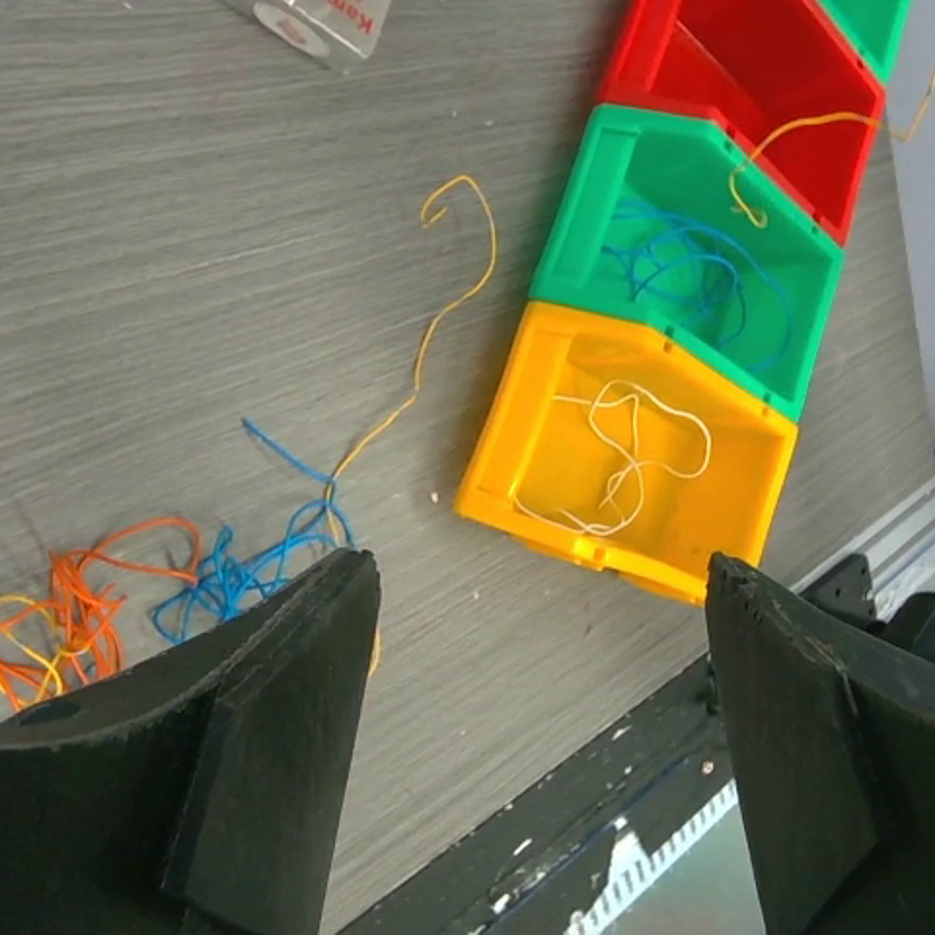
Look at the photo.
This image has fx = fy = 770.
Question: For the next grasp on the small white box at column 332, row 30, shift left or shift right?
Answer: left

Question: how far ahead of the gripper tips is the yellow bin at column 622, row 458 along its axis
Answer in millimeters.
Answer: 233

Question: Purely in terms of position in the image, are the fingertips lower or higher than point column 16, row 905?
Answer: higher

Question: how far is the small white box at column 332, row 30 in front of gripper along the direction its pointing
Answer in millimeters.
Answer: 285

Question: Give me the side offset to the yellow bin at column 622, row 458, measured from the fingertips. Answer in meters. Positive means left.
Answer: -0.046

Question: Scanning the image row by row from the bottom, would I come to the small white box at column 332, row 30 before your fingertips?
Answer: no

